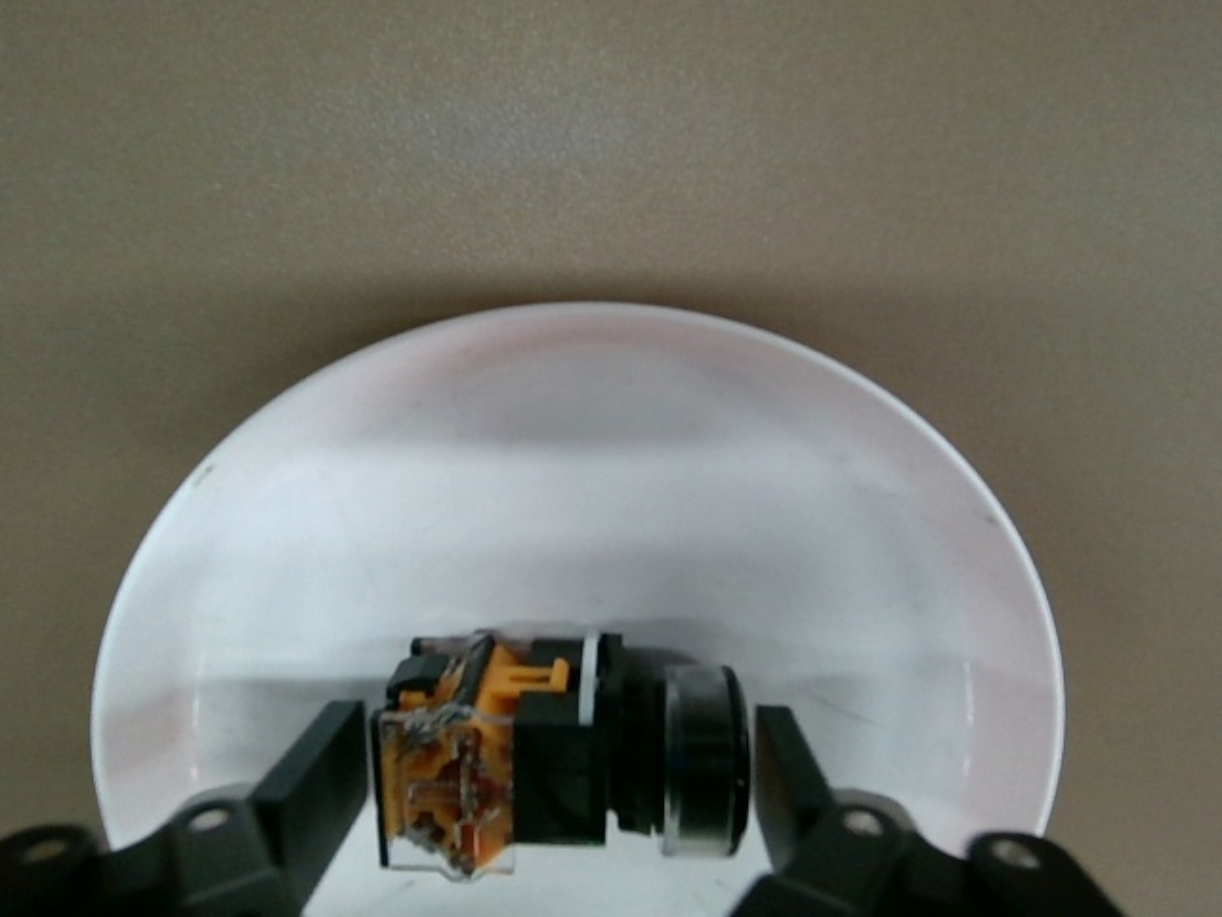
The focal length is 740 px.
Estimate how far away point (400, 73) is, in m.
0.127
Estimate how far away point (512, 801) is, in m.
0.132
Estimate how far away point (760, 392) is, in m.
0.135
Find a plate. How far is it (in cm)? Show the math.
Location: (673, 478)
Edges: (127, 573), (1038, 579)
Size in the image = √((1038 − 127)² + (579 − 573)²) = 911 px
Physical size ≈ 16.2 cm
Depth = focal length × physical size / size in the image = 740 × 16.2 / 911 = 13.2 cm
